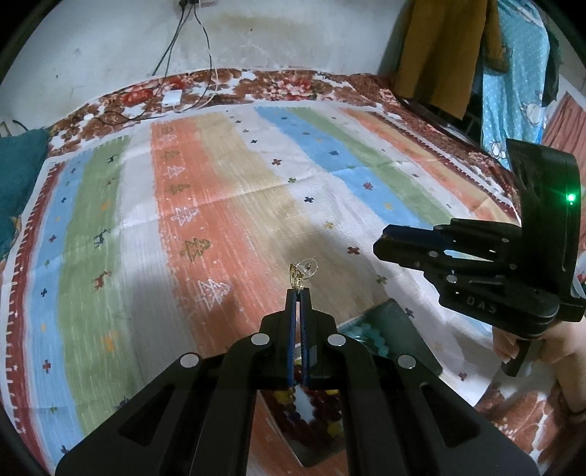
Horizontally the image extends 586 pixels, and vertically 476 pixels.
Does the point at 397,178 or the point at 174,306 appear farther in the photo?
the point at 397,178

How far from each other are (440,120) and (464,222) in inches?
46.77

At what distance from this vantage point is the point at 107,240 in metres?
0.241

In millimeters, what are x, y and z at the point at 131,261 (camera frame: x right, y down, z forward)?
(-213, 25, 232)

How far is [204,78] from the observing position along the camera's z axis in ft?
2.194

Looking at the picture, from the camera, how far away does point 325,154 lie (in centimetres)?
46.9

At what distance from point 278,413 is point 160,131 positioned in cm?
62.3

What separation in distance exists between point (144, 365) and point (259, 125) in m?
0.573

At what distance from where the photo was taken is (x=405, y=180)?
1.560 ft

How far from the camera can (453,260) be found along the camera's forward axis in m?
0.117

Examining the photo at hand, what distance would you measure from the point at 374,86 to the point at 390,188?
0.905m

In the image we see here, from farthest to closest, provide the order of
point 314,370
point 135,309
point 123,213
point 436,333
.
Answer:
1. point 123,213
2. point 436,333
3. point 135,309
4. point 314,370

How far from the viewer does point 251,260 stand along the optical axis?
0.271m

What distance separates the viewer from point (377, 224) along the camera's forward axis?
0.349m

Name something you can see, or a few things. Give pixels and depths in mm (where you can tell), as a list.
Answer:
- dark jewelry box [394,322]: 188 mm
- small gold earring [302,274]

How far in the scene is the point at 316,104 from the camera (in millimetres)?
734

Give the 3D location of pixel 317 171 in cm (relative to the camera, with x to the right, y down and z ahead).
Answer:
(4.0, -13.4, 41.7)

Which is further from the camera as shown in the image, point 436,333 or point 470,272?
point 436,333
